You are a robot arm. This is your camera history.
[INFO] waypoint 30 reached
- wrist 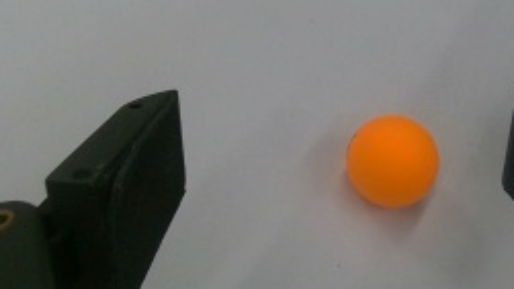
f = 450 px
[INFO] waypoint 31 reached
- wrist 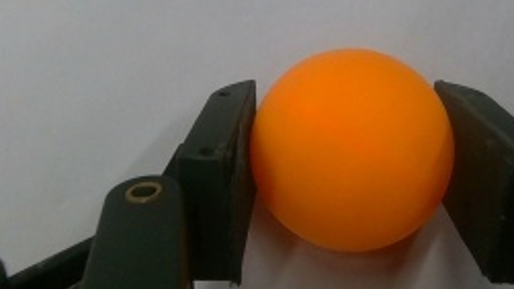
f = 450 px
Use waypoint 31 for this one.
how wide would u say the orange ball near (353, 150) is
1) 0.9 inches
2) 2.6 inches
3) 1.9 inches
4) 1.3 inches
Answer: 4
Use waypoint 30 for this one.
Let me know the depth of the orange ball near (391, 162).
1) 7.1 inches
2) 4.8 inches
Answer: 1
